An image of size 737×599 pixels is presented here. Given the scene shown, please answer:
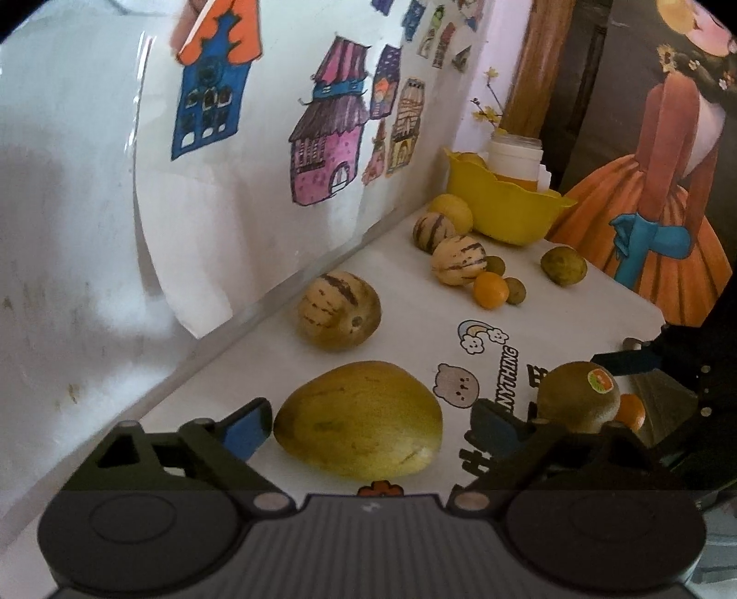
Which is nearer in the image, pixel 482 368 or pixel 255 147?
pixel 255 147

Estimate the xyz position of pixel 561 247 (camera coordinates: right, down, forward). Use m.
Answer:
(0.255, -0.097, 0.402)

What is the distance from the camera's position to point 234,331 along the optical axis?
0.657 ft

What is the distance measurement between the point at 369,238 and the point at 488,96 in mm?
382

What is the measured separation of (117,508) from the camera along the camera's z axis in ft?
0.149

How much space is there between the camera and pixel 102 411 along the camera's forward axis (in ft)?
0.388

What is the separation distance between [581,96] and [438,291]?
2.273ft

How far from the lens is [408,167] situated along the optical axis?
356 mm

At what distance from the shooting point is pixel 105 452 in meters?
0.066

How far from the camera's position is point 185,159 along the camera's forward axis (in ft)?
0.366

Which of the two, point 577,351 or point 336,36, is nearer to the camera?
point 336,36

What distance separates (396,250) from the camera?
364mm

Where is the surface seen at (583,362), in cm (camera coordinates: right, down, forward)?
(14.1, 2.8, 19.5)

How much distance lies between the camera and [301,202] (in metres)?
0.197

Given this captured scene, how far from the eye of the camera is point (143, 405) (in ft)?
0.469

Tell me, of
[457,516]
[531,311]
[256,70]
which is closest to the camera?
[457,516]

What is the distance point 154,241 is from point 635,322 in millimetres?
558

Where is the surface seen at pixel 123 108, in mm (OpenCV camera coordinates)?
(-84, -71, 75)

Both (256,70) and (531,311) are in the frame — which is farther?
(531,311)

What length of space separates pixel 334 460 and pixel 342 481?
0.031m

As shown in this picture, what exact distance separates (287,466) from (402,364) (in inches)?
4.18

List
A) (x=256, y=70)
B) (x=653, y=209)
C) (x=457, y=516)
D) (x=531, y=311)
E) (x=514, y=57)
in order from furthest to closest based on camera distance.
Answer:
(x=653, y=209) → (x=514, y=57) → (x=531, y=311) → (x=256, y=70) → (x=457, y=516)

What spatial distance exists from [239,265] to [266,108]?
0.078m
